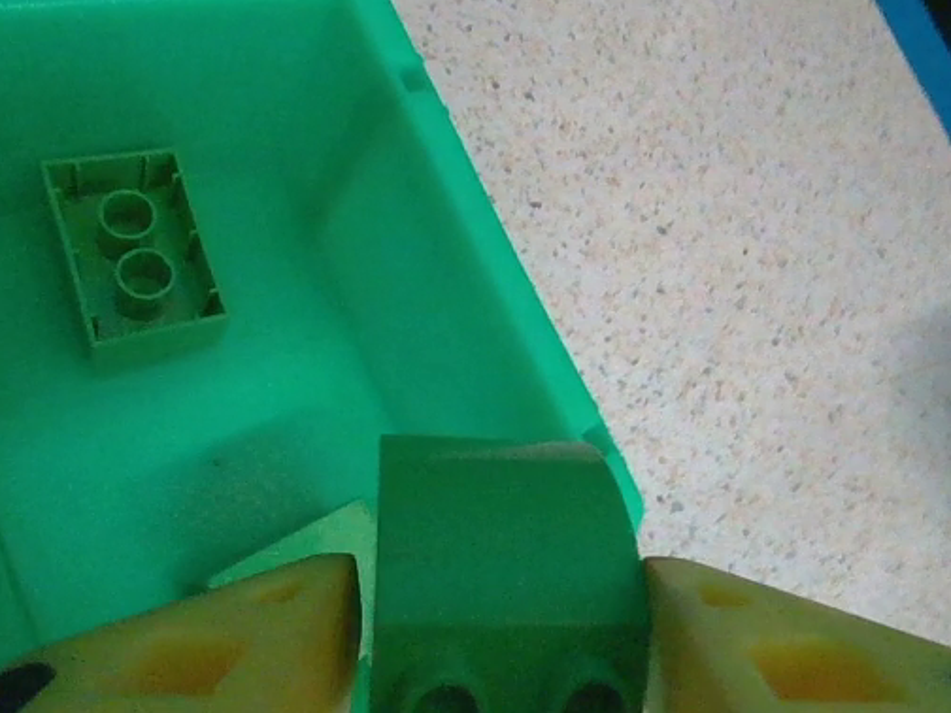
(1) How far to go forward till I'm level with the green bin seen at (x=450, y=215)? Measure in inches.
Solution: roughly 3.3 in
(2) Left or right: where is the green bin seen at (x=450, y=215) relative to the jaws?
Solution: left
(3) For the gripper to line up with the green bin seen at (x=450, y=215), what vertical move in the tool frame is needed? Measure in inches.
Solution: 0.9 in up
